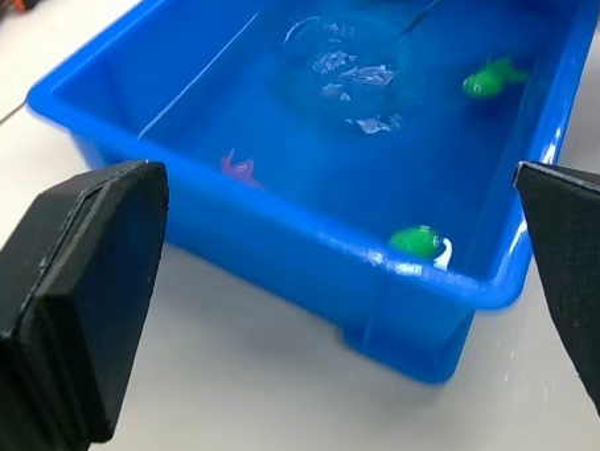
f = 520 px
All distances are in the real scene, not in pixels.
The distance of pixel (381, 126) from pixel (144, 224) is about 19.7 cm.
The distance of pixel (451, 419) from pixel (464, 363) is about 2.3 cm.
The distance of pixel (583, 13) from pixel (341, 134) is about 12.2 cm.
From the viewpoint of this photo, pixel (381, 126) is 26.2 cm away.
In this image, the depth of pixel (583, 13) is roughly 22.5 cm.
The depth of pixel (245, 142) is 25.6 cm.
